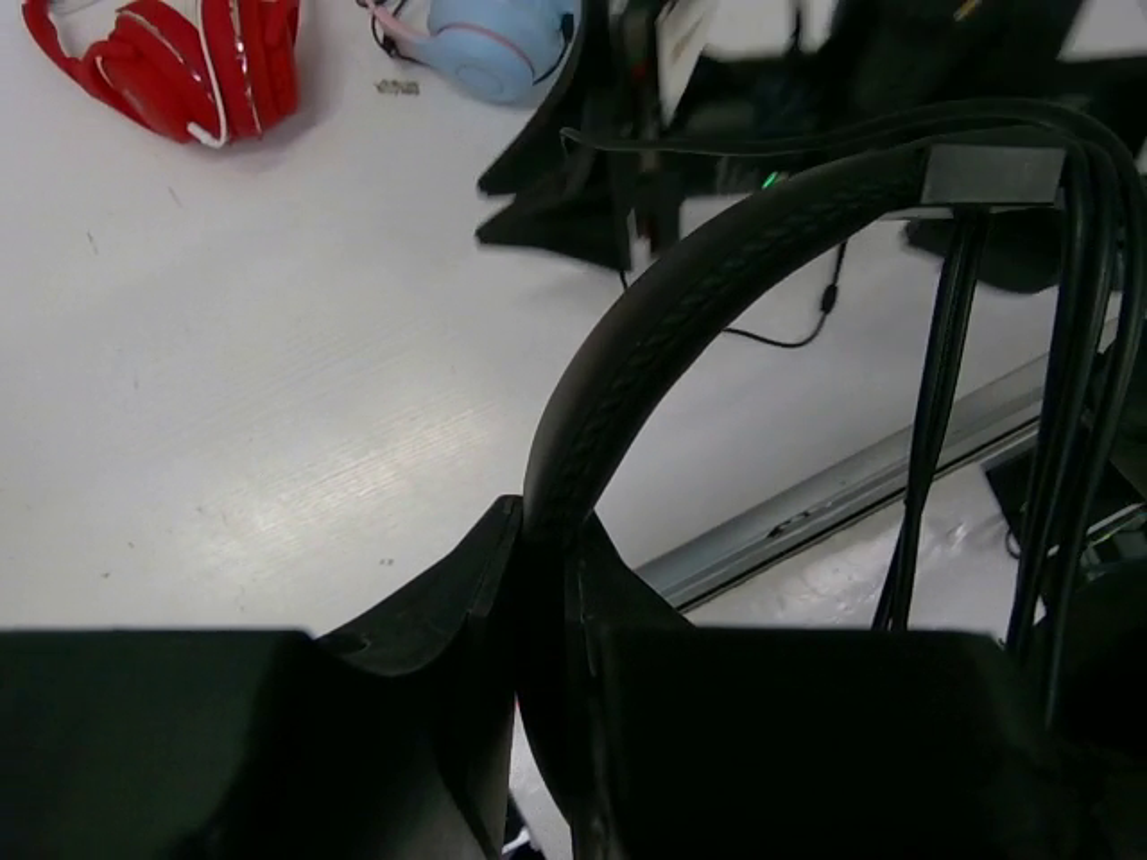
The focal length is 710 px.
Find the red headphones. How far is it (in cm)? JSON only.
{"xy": [217, 81], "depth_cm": 42.7}
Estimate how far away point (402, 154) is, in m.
0.501
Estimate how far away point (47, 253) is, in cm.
48.0
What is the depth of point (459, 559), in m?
0.104
